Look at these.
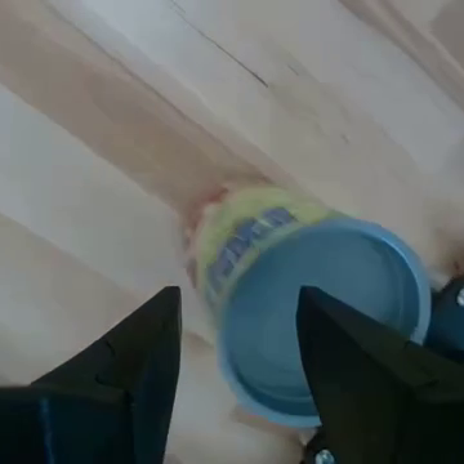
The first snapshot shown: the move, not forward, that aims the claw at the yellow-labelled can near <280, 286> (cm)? Right by 1.3 cm and up by 0.2 cm.
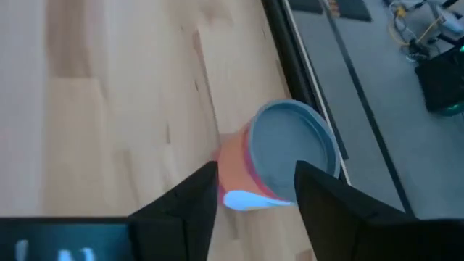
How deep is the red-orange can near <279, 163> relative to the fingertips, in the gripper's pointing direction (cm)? 3.5 cm.
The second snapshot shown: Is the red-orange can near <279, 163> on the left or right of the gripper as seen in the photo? Right.
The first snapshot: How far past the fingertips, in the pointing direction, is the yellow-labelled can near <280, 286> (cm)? 0.8 cm.
